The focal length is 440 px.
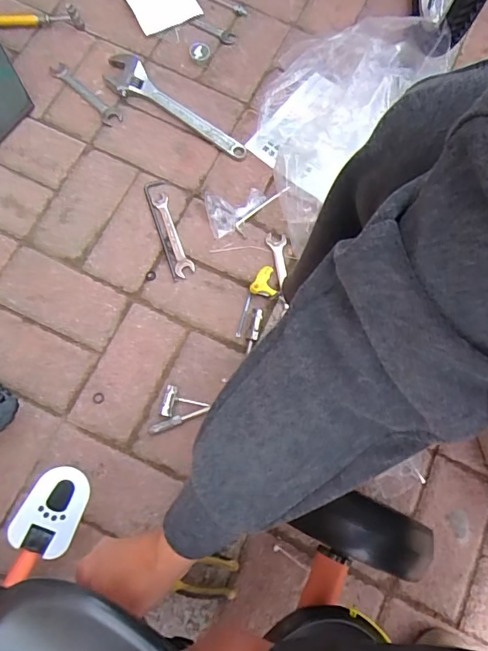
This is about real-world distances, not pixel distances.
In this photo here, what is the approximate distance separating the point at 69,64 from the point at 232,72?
0.27m

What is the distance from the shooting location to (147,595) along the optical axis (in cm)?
34.1

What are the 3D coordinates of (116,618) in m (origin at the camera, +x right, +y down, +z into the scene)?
(-0.080, 0.184, 0.278)

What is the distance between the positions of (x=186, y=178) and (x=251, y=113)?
162mm

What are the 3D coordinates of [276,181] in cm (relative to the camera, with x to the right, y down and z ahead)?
(5.3, -23.4, 71.6)

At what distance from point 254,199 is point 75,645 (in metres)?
0.59

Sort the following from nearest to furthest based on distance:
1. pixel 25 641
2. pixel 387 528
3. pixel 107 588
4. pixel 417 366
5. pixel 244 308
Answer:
pixel 417 366, pixel 25 641, pixel 107 588, pixel 387 528, pixel 244 308

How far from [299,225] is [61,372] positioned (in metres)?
0.42

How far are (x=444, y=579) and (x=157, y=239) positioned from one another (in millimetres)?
636

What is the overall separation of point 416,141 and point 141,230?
1.733ft

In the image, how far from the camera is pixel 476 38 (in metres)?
0.79

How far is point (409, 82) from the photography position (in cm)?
59.8

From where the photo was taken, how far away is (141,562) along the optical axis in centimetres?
35.0

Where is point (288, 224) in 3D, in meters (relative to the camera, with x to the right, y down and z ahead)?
(0.072, -0.162, 0.707)

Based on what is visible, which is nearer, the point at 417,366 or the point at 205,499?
the point at 417,366

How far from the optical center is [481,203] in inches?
7.29

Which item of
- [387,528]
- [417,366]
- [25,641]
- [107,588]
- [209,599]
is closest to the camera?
[417,366]

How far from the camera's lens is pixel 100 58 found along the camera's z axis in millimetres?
728

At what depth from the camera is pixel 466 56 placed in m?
0.81

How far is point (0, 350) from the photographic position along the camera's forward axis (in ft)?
2.05

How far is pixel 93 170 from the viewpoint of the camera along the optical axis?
70.2 centimetres

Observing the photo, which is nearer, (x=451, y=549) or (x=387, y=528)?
(x=387, y=528)

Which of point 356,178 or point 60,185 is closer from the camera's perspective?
point 356,178
